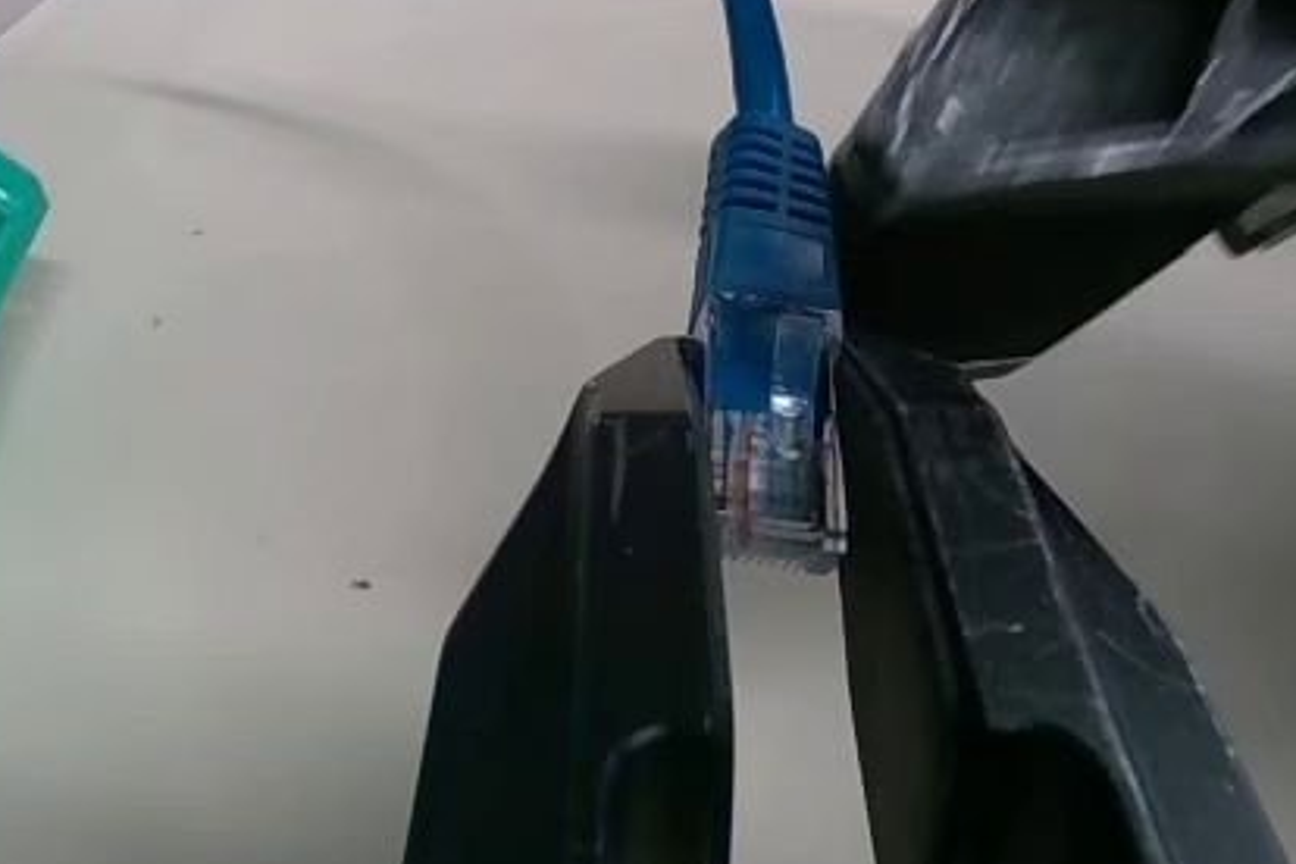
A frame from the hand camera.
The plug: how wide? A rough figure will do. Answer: approximately 10mm
